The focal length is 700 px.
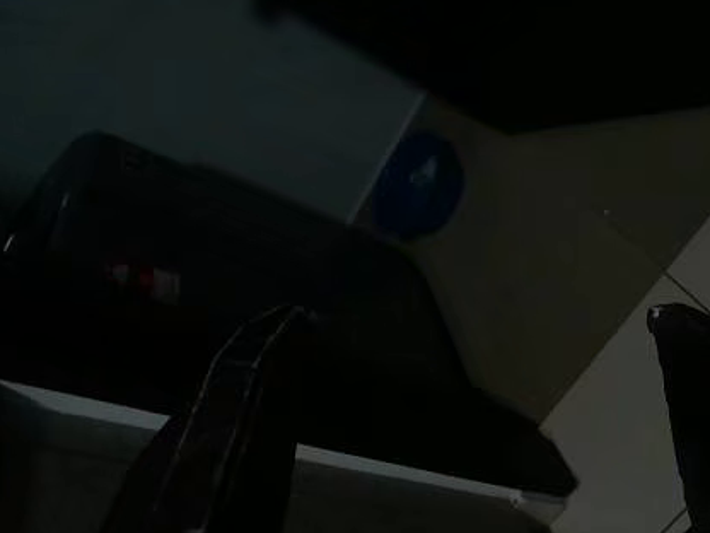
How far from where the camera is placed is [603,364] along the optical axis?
102.3cm

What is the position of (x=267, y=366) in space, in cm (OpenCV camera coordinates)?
(-1.1, 1.3, 9.0)

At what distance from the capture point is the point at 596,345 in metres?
1.07

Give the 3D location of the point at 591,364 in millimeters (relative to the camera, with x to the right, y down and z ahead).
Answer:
(361, 151, 1042)

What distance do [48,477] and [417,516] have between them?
0.40m

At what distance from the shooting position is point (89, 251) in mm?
1019

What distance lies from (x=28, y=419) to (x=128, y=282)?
328mm

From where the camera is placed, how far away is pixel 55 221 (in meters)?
1.06

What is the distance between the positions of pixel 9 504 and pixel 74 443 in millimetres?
89

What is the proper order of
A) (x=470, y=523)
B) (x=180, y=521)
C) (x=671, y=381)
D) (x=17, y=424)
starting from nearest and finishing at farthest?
(x=180, y=521) → (x=671, y=381) → (x=17, y=424) → (x=470, y=523)

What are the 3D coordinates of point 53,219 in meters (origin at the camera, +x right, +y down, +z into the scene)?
(-0.440, -0.070, 1.074)

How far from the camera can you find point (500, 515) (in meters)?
0.90

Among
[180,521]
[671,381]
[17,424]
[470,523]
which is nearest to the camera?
[180,521]

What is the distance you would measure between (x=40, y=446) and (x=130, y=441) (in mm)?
85

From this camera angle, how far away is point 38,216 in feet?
3.94

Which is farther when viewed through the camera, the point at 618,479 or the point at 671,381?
the point at 618,479

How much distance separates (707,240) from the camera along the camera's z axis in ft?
3.13

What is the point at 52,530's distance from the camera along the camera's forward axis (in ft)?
2.02

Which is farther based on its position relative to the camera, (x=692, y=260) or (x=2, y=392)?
(x=692, y=260)

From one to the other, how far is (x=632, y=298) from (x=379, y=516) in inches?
20.44

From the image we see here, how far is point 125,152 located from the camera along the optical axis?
1.27 m

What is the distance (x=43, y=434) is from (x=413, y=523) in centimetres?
40.7

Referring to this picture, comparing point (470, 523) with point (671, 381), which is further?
point (470, 523)
